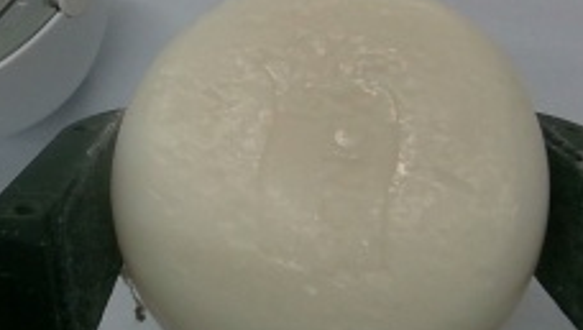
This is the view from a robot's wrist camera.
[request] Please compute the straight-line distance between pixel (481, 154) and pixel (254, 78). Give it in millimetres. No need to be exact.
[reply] 33
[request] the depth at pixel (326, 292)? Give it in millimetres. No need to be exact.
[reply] 70
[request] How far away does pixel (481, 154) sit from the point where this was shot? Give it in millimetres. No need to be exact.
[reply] 75
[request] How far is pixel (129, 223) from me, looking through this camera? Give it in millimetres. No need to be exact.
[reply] 78
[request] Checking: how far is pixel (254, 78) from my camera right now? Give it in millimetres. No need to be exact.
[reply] 79
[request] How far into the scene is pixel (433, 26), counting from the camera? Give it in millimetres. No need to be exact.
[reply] 81
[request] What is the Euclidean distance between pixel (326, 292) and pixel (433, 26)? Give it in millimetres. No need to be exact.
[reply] 41
